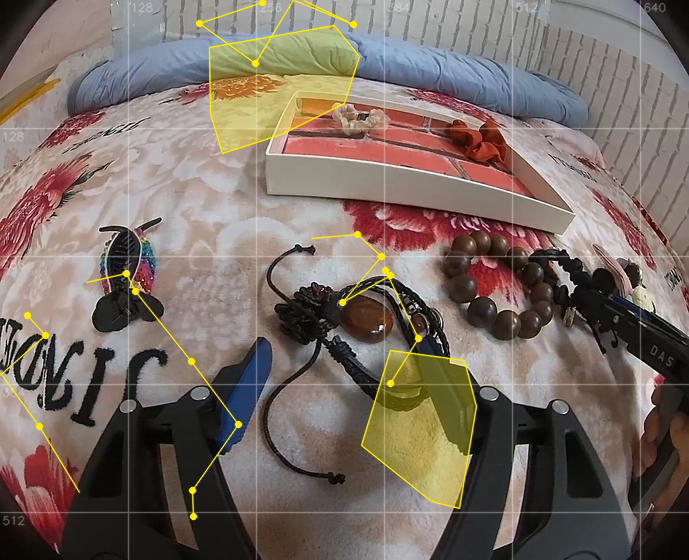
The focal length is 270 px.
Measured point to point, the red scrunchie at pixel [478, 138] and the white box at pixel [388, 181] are 23.3 cm apart.
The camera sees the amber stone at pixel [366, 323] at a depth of 13.6 cm.
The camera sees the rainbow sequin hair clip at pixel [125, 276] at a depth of 11.5 cm.
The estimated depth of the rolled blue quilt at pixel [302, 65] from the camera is 56.4 cm.
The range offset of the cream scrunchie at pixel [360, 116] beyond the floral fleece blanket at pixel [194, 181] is 8.7 cm.
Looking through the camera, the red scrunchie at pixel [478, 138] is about 30.9 cm away.
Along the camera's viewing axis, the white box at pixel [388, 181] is 19.1 cm out.
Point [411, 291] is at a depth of 14.4 cm.
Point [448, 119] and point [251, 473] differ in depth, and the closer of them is point [251, 473].
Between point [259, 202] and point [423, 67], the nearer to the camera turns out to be point [259, 202].
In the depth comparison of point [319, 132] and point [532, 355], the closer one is point [532, 355].
